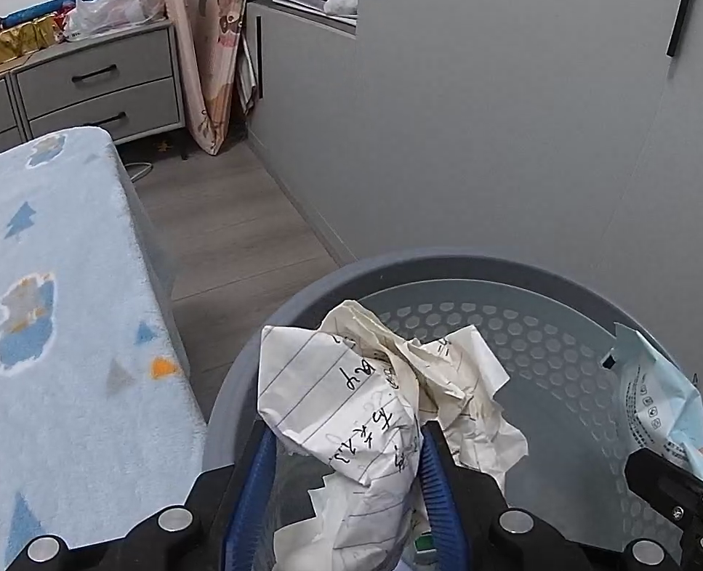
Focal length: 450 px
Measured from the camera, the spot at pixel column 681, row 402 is 128 mm away.
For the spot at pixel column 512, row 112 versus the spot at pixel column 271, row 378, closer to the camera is the spot at pixel column 271, row 378.
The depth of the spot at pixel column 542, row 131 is 397 mm.
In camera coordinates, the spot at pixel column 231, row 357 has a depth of 803 mm.
